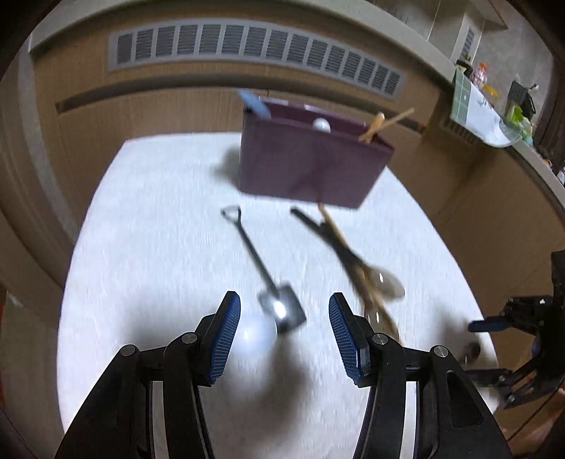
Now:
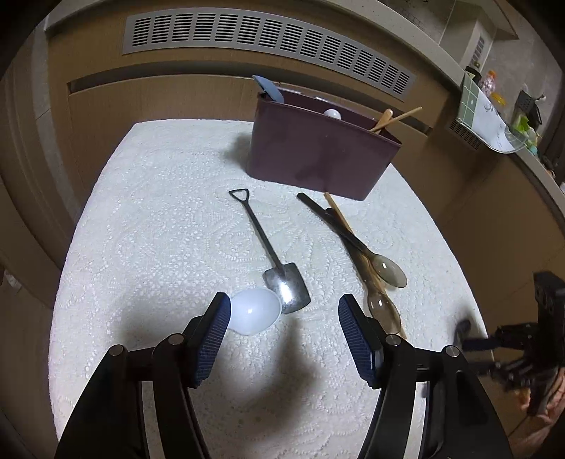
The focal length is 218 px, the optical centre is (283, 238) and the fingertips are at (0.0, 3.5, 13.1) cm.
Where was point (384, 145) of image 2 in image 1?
[376, 153]
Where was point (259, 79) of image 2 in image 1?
[244, 95]
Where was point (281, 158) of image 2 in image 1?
[272, 174]
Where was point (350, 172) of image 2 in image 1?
[344, 182]
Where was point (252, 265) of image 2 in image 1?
[247, 287]
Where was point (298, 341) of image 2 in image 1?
[295, 358]
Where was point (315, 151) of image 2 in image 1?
[306, 165]
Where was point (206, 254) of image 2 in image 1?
[200, 278]
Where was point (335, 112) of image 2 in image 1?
[324, 122]
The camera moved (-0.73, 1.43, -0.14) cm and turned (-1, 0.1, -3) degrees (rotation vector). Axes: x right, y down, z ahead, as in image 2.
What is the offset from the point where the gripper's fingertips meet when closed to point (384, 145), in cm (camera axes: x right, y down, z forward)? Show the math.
In image 1: (376, 153)
Lens distortion: too large to triangulate
Depth ≈ 22.3 cm
Right of the camera ≈ 12.0 cm
Down from the camera ≈ -11.1 cm
Offset = (right, down, depth) - fingertips = (12.0, -11.1, 22.3) - (0.0, 3.5, 13.1) = (12.0, -14.6, 9.2) cm
Would the fingertips close on that exact spot? no
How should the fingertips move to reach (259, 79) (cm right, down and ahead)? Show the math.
In image 1: (244, 95)
Lens distortion: too large to triangulate
Depth ≈ 17.1 cm
Right of the camera ≈ -2.3 cm
Down from the camera ≈ -15.6 cm
Offset = (right, down, depth) - fingertips = (-2.3, -15.6, 17.1) - (0.0, 3.5, 13.1) = (-2.3, -19.1, 4.0) cm
Would the fingertips close on that exact spot? no
